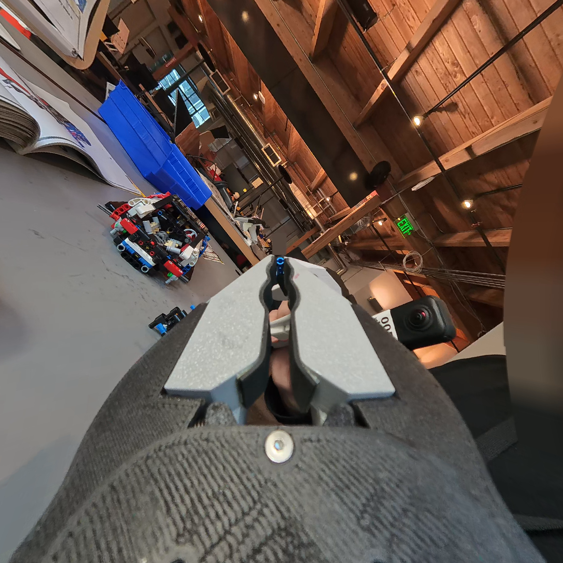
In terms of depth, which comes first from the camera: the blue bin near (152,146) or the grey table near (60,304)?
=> grey table
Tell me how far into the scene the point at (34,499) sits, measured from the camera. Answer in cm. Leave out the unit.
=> 9.2
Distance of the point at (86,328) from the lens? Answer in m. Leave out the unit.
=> 0.163
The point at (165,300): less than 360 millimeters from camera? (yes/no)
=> yes
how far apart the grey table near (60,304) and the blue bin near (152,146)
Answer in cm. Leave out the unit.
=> 56.8
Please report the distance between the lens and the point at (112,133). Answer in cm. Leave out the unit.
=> 59.9
